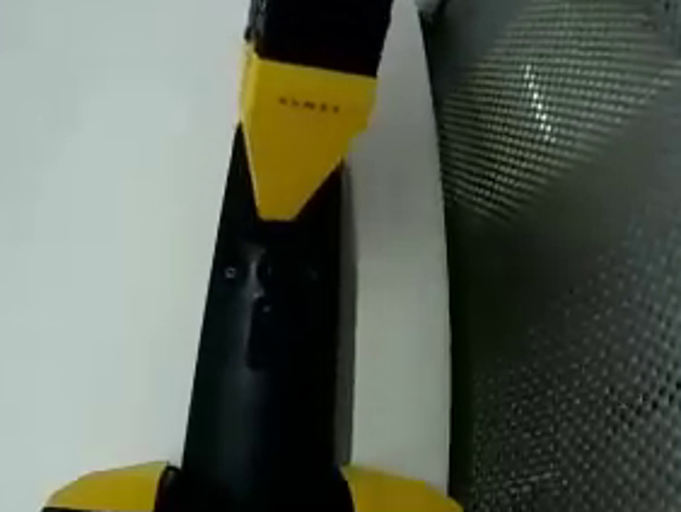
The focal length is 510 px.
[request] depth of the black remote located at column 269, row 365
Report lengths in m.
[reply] Roughly 0.125 m from the viewpoint.
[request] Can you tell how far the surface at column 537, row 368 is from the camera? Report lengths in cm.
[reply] Close to 14.7 cm.
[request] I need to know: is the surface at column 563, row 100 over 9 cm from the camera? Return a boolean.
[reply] true
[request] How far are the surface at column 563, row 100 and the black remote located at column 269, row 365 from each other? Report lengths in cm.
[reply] ~12.8 cm
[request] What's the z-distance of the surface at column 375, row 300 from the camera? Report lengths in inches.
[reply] It's about 6.3 in away.
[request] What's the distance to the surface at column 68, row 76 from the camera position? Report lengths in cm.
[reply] 19.5 cm from the camera.
